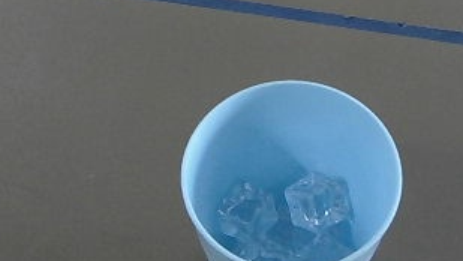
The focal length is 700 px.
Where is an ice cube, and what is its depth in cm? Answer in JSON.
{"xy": [319, 201], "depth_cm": 28.9}
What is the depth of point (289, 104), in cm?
27.1
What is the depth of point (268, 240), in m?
0.290
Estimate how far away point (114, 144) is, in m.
0.345
